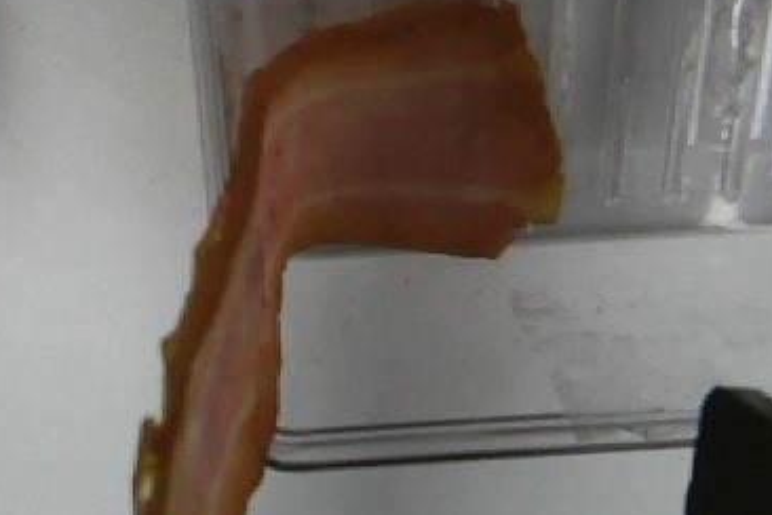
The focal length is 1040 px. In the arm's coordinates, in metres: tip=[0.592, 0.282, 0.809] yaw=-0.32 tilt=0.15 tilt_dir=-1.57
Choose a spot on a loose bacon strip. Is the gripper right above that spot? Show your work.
Loose bacon strip: at (342, 148)
Going straight down, the gripper lands at: (266, 403)
Error right in the image ~ 0.016 m
Error up in the image ~ 0.008 m
Image right, in the arm's axes = (cos(yaw), sin(yaw)) = (cos(-0.32), sin(-0.32)) = (0.949, -0.315)
Image up, in the arm's axes = (-sin(yaw), cos(yaw)) = (0.315, 0.949)
Move = error right * image right + error up * image up = 0.016 * (0.949, -0.315) + 0.008 * (0.315, 0.949) = (0.018, 0.003) m
Target = tip + move = (0.592, 0.282) + (0.018, 0.003) = (0.610, 0.285) m
Distance to move = sqrt(0.018**2 + 0.003**2) = 0.018 m
Lined up (within 0.02 m)? 0.018 < 0.02, so yes
